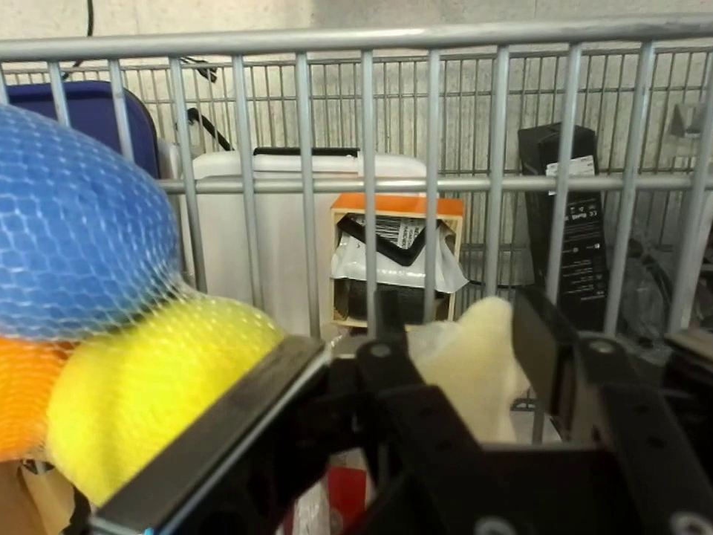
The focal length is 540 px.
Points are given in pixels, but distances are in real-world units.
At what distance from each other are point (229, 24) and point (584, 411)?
857 mm

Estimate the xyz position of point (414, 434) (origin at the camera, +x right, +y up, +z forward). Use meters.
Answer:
(0.010, -0.028, 0.090)

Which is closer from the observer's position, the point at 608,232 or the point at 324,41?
the point at 324,41

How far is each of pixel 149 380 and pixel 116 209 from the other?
0.05 metres

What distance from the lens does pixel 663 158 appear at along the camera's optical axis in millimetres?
732

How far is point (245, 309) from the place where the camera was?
17.3cm

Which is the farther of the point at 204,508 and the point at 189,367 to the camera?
the point at 189,367

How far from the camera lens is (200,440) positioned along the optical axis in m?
0.10

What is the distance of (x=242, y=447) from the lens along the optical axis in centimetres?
9.4

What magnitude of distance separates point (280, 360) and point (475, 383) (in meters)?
0.07

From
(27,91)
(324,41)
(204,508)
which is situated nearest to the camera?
(204,508)

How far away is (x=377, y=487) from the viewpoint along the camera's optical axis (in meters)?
0.11

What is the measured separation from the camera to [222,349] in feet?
0.52

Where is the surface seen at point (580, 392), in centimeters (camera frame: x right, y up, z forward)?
(4.9, -2.7, 11.8)

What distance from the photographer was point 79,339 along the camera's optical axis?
0.497 feet

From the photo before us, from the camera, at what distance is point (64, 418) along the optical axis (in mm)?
156

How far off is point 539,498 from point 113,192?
126 millimetres
